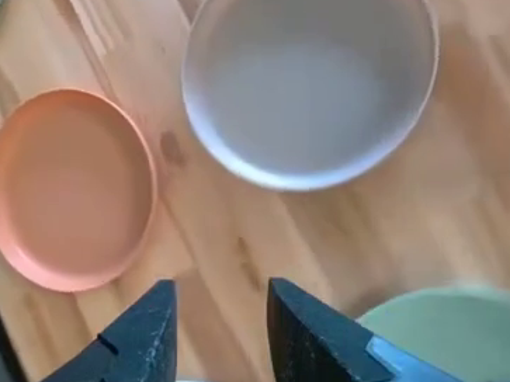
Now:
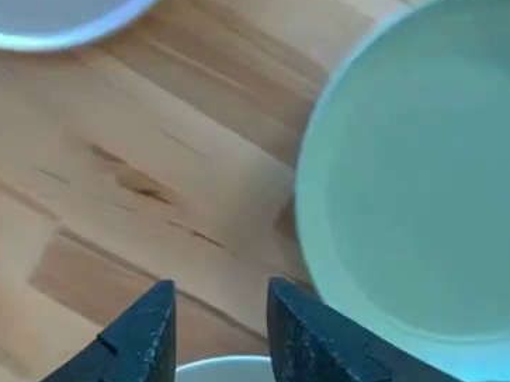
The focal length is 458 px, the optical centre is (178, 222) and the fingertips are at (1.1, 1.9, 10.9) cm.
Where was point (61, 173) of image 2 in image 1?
[213, 240]
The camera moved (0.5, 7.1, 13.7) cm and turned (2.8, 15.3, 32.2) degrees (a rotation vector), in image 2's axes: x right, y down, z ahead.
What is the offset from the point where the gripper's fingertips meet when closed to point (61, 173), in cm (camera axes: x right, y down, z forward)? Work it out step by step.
Same point in image 1: (213, 240)
Lens distortion: small
Corrected for the turn = (213, 240) rotated by (-2.8, -15.3, -32.2) degrees = (107, 274)
Parallax in y = 274 − 173 = 101 px
Pixels from centre = 274 − 222 = 52 px
Depth = (focal length × move down − pixels from centre × move ahead) / parallax = (458 × 7.1 − 52 × 13.7) / 101 = (3251.8 − 712.4) / 101 = 2539.4 / 101 = 25.1 cm
Right of the camera = (x − centre x) × depth / focal length = (61 − 178) × 25.1 / 458 = -6.4 cm
Down from the camera = (y − centre y) × depth / focal length = (173 − 222) × 25.1 / 458 = -2.7 cm
From the fingertips = (right, down, depth) − fingertips = (-6.4, -2.7, 25.1) − (1.1, 1.9, 10.9) = (-7.5, -4.6, 14.2) cm
Between the fingers? no
